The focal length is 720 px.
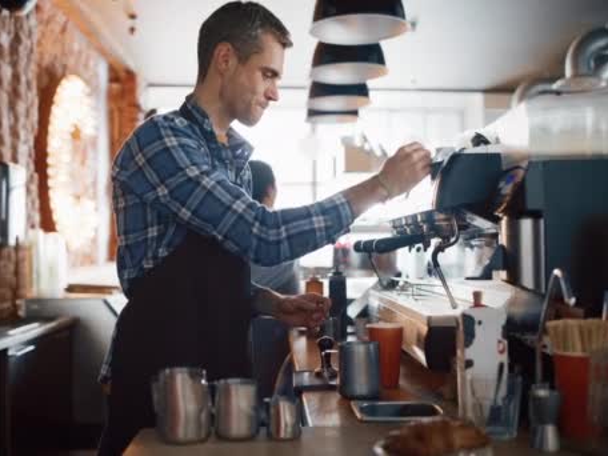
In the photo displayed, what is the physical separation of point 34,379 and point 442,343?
2.54m

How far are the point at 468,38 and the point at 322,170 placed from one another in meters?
3.06

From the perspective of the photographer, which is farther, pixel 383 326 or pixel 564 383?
pixel 383 326

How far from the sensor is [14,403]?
3212 mm

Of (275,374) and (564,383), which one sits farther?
(275,374)

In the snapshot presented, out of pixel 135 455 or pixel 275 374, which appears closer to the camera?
pixel 135 455

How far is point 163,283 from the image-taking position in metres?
1.60

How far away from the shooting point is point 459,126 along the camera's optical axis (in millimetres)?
9292

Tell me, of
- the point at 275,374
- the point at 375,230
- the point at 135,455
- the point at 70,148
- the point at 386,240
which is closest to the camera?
the point at 135,455

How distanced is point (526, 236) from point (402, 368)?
1.94 ft

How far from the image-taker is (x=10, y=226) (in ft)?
12.5

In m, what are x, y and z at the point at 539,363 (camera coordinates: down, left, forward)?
(0.24, -0.42, 1.31)

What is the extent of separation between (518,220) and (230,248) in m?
0.67

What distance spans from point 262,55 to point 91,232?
4.53m

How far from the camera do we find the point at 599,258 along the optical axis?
1644 millimetres

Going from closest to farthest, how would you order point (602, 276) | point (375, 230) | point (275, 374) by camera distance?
point (602, 276), point (275, 374), point (375, 230)

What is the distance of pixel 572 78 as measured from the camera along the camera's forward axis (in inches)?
226

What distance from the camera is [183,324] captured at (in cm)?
162

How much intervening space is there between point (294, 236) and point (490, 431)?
0.56 metres

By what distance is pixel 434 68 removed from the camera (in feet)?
24.8

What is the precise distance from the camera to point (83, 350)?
14.4 ft

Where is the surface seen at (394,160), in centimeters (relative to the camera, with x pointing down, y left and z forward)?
(-14, -19, 156)

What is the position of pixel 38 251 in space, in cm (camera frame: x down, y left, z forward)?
(14, 158, 422)
